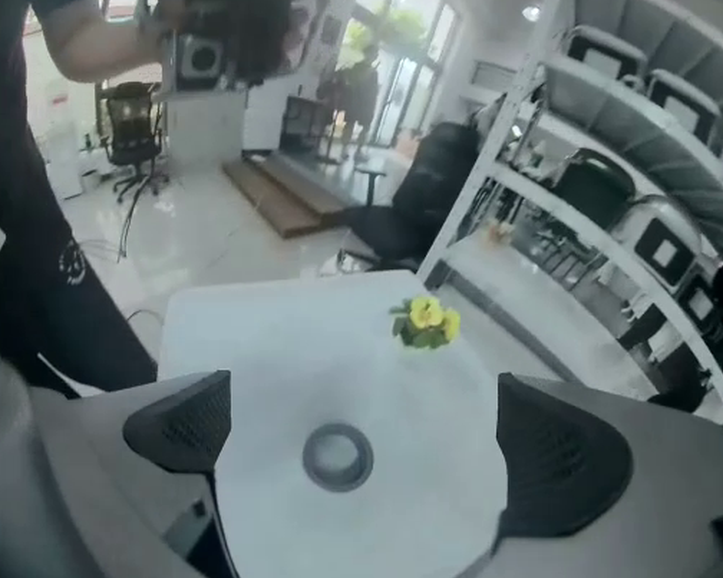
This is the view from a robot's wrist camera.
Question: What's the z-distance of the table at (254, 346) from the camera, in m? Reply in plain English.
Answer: The table at (254, 346) has a depth from the camera of 0.359 metres.

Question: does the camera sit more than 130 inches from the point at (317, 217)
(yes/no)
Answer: No

